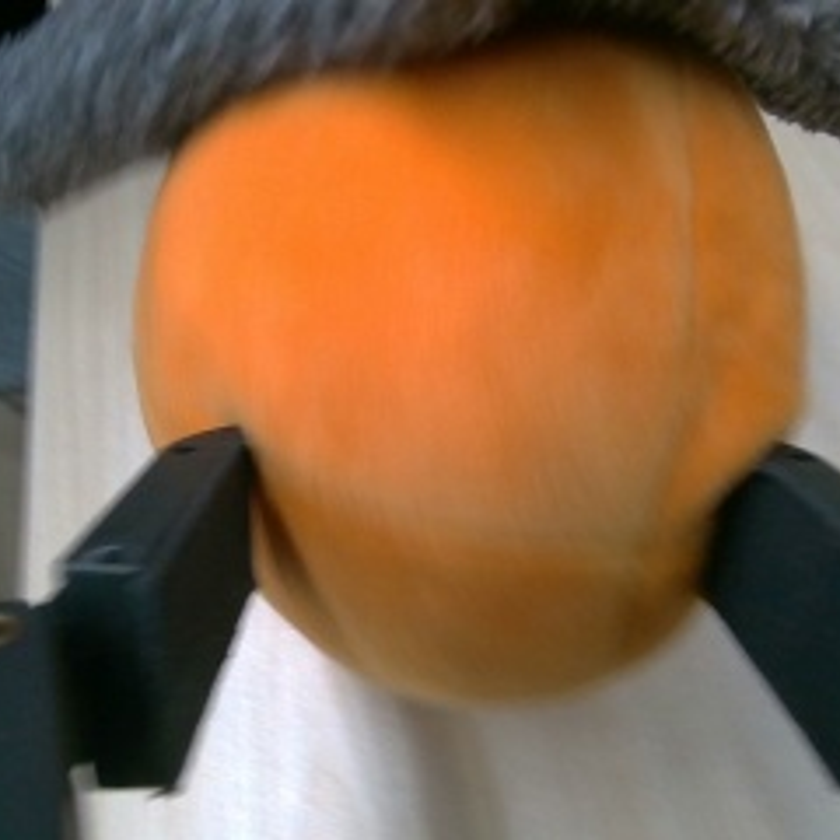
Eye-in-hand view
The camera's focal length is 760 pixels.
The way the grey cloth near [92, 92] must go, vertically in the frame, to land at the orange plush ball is down.
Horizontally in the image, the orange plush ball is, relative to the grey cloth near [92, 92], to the right.
